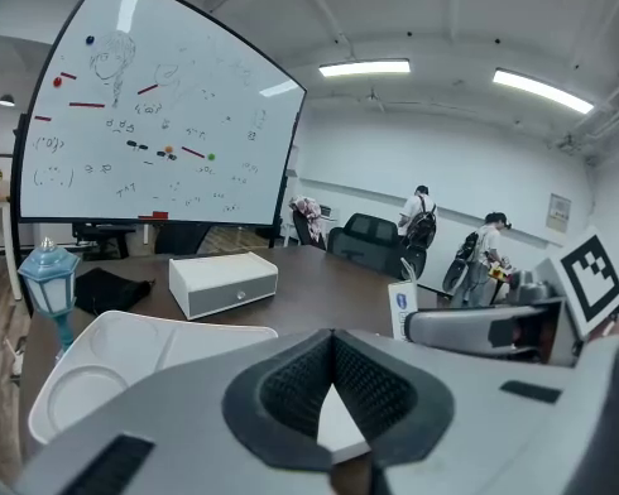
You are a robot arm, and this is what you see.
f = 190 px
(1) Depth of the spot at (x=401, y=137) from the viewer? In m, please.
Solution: 2.8
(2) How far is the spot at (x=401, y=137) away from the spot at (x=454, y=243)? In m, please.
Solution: 2.1
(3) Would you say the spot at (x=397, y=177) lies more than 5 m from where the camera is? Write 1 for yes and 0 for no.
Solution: 0
